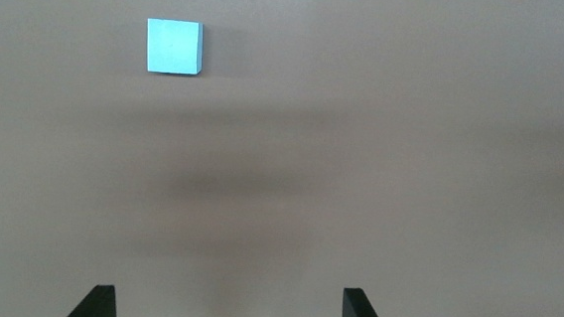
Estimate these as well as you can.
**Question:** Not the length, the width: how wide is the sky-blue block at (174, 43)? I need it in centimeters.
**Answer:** 6.5cm.

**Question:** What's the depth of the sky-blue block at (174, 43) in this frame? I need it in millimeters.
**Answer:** 460mm.

